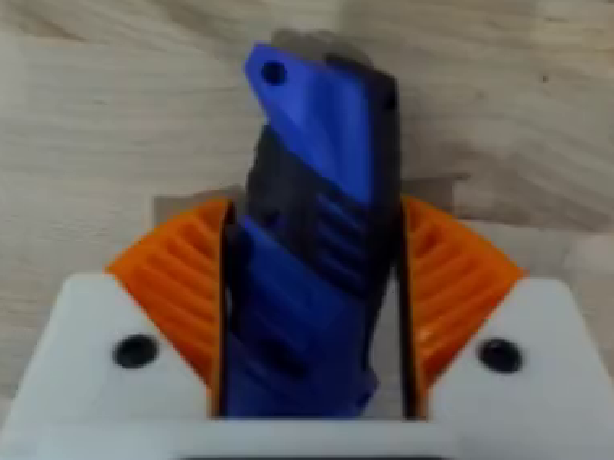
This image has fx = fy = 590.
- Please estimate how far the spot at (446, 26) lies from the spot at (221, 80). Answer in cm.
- 7.5 cm
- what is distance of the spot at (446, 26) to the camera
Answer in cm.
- 18.8 cm or so.
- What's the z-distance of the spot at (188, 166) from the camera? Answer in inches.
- The camera is 7.9 in from the spot at (188, 166).
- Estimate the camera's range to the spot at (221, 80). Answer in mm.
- Its depth is about 192 mm.
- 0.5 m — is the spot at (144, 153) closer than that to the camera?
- Yep.
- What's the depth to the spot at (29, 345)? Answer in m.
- Looks like 0.223 m.
